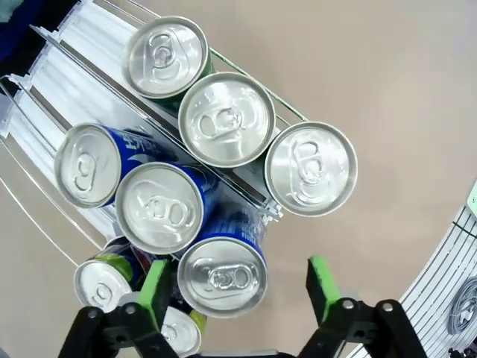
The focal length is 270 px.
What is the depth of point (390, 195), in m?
0.284
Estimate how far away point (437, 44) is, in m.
0.267
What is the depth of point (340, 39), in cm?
27.0
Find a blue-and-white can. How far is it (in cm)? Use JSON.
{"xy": [222, 280], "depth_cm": 14.6}
